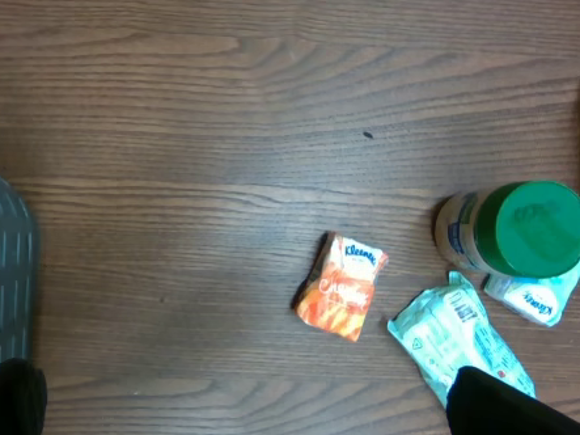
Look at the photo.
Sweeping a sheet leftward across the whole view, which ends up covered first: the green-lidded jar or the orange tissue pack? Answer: The green-lidded jar.
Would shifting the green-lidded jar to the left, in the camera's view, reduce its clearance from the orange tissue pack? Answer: Yes.
